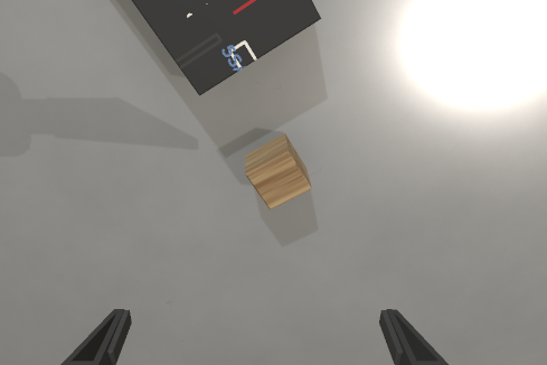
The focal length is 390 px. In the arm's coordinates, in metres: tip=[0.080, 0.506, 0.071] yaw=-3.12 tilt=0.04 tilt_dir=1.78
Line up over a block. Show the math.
Block: pixel (276, 171)
Going straight down, the gripper lands at: (254, 184)
Gap right in the image ≈ 0.012 m
Gap up in the image ≈ 0.009 m
Image right, in the arm's axes = (cos(yaw), sin(yaw)) = (cos(-3.12), sin(-3.12)) = (-1.000, -0.022)
Image up, in the arm's axes = (-sin(yaw), cos(yaw)) = (0.022, -1.000)
Move = gap right · image right + gap up · image up = 0.012 · (-1.000, -0.022) + 0.009 · (0.022, -1.000) = (-0.012, -0.009) m
Target = tip + move = (0.080, 0.506) + (-0.012, -0.009) = (0.068, 0.497) m
Distance to move = √((-0.012)² + (-0.009)²) = 0.015 m
Lined up already (within 0.02 m)? 0.015 < 0.02, so yes
